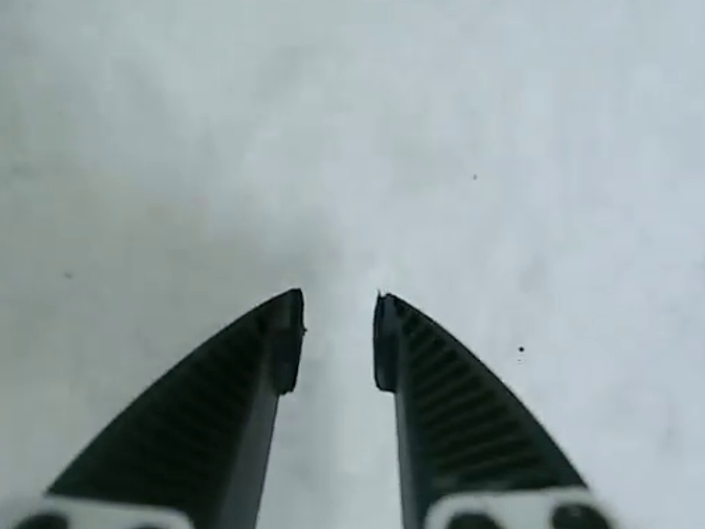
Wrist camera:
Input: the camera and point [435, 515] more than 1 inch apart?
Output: yes
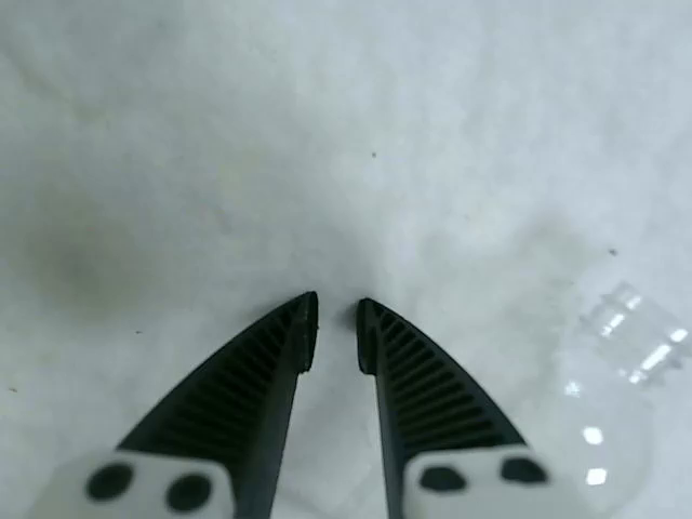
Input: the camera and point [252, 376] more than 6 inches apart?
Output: no
